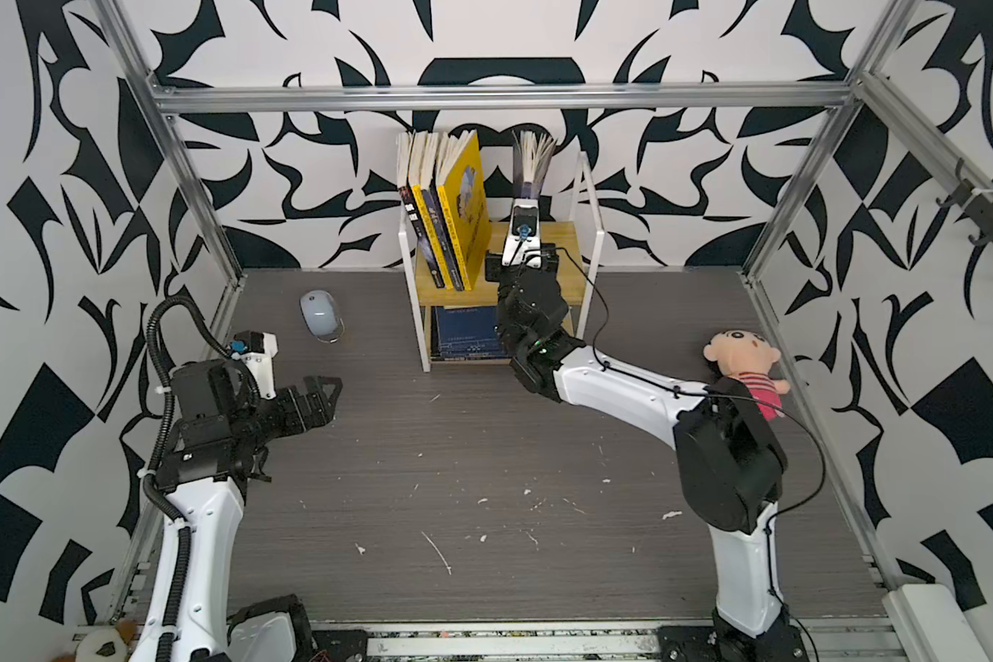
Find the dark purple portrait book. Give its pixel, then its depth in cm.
(430, 192), 77.4 cm
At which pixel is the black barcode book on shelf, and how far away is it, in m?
(409, 197), 0.782 m
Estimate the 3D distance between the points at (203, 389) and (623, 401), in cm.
46.1
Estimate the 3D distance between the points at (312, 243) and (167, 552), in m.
0.844
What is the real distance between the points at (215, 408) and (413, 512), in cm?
40.7
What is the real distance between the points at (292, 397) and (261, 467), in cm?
10.4
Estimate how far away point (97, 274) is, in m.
0.841
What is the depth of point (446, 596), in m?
0.813
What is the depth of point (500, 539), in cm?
86.4
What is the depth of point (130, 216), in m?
0.925
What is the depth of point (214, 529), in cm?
49.9
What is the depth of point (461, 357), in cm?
103.4
